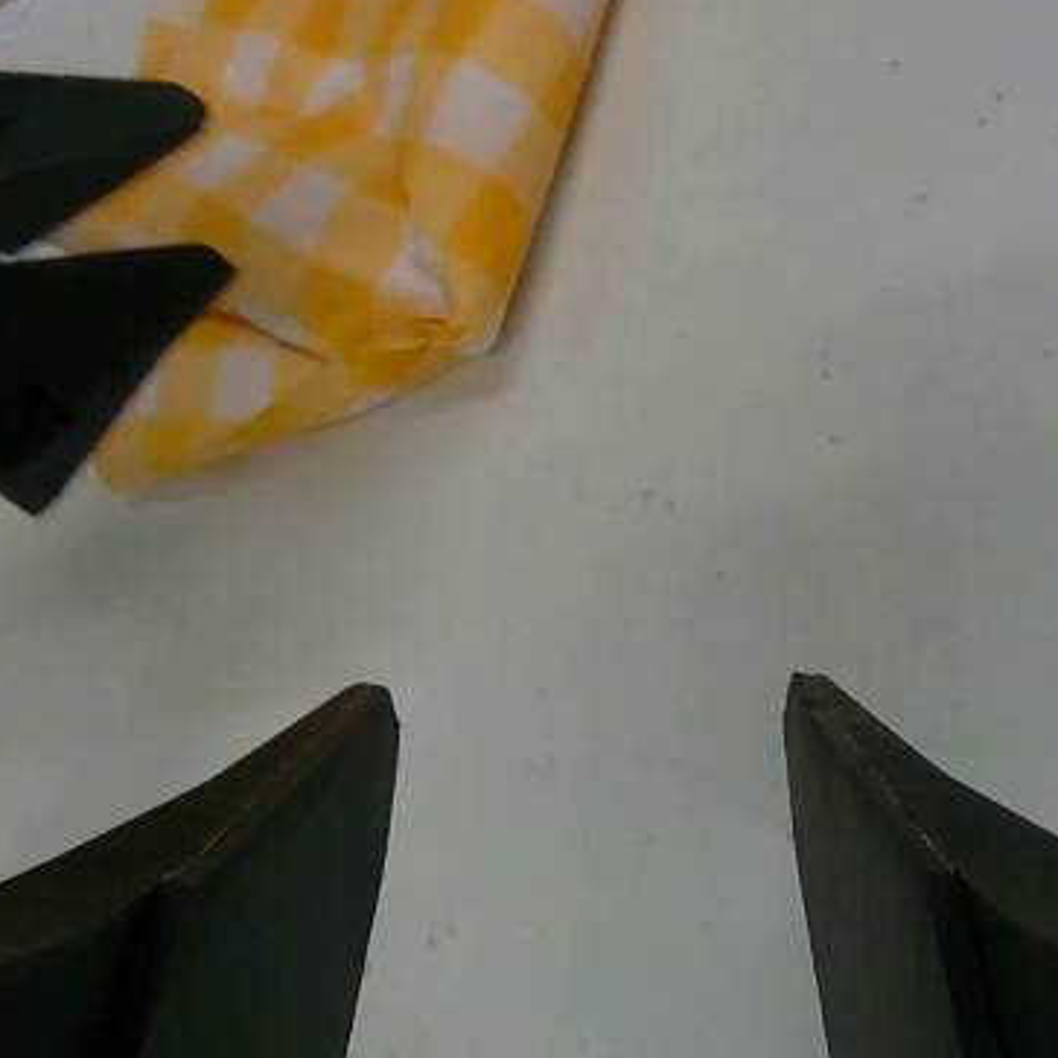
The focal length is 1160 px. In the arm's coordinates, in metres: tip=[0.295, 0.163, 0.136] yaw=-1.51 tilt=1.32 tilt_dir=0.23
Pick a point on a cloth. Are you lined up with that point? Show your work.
Cloth: pixel (380, 16)
Spot straight below the gripper: (911, 822)
Error right in the picture ≈ -0.142 m
Error up in the picture ≈ 0.277 m
Picture right, in the arm's axes = (cos(yaw), sin(yaw)) = (cos(-1.51), sin(-1.51)) = (0.061, -0.998)
Picture up, in the arm's axes = (-sin(yaw), cos(yaw)) = (0.998, 0.061)
Move = error right × picture right + error up × picture up = -0.142 × (0.061, -0.998) + 0.277 × (0.998, 0.061) = (0.268, 0.159) m
Target = tip + move = (0.295, 0.163) + (0.268, 0.159) = (0.563, 0.322) m
Length of the move = √(0.268² + 0.159²) = 0.312 m
Lined up (within 0.02 m)? 0.312 ≥ 0.02, so no
